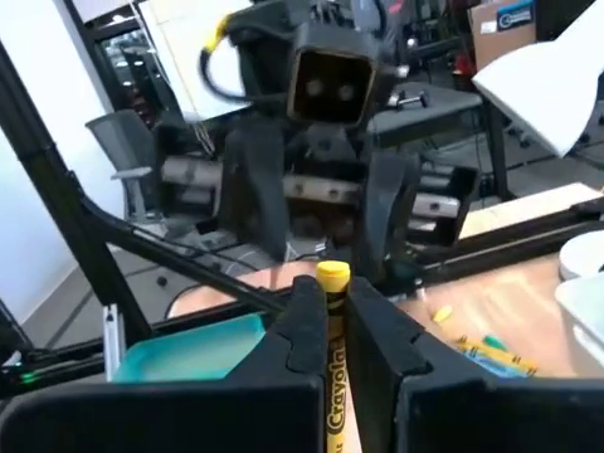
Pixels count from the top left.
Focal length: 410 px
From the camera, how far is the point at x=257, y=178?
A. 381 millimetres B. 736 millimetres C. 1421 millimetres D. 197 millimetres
D

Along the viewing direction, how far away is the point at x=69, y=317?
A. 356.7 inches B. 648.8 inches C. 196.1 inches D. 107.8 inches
D

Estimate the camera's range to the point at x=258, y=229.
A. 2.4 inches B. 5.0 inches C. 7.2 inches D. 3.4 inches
C

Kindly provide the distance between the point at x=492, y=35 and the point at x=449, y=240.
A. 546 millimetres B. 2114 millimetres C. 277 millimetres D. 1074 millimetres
B

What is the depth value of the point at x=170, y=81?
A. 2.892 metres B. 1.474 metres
A

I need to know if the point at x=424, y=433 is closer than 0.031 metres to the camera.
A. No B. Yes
A

